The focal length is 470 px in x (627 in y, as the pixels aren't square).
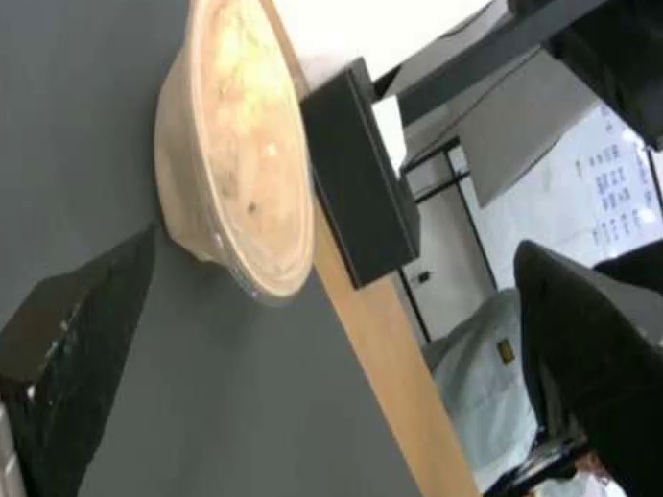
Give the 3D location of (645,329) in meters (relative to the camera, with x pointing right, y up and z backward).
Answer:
(0.059, -0.011, -0.091)

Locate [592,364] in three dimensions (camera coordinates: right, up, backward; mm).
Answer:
(56, -19, -103)

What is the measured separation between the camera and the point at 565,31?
2.919 ft

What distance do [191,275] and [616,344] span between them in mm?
278

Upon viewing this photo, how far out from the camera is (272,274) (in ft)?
0.963

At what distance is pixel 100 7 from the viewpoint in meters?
0.315

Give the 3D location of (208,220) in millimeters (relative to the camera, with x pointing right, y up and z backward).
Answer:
(-69, 12, -257)

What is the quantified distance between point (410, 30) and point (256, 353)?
1.462 feet

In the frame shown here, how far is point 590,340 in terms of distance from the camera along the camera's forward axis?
10.3 cm

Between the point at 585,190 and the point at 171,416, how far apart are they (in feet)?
9.317

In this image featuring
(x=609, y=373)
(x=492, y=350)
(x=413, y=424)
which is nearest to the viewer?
(x=609, y=373)

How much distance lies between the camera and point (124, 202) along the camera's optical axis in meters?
0.285

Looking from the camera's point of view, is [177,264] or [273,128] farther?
[273,128]

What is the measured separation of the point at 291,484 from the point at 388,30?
1.605ft

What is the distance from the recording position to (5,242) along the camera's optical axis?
209mm

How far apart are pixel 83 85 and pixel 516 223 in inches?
110.13

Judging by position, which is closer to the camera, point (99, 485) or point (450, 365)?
point (99, 485)

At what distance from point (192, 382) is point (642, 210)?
2965 mm

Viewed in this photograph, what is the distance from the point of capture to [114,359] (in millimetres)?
104

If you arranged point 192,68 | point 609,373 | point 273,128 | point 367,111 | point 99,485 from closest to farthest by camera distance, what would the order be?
point 609,373
point 99,485
point 192,68
point 273,128
point 367,111

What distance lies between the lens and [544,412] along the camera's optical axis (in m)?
1.301

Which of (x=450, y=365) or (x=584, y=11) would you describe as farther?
(x=450, y=365)

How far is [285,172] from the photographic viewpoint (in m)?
0.388
